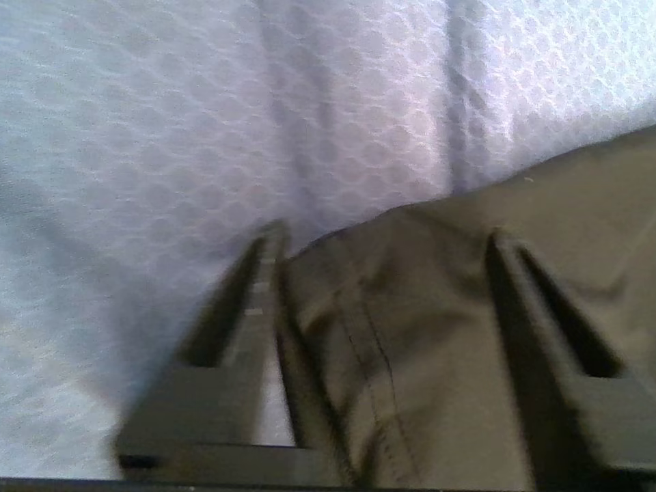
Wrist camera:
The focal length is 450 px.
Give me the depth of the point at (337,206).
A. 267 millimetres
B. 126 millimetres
B

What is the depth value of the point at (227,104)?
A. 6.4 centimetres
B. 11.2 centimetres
B

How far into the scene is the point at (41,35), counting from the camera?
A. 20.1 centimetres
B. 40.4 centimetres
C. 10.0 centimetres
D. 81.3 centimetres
C

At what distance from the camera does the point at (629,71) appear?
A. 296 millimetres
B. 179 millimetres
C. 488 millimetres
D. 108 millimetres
B

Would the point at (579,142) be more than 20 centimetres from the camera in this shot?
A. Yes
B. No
B

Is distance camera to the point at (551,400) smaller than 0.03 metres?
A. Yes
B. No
B

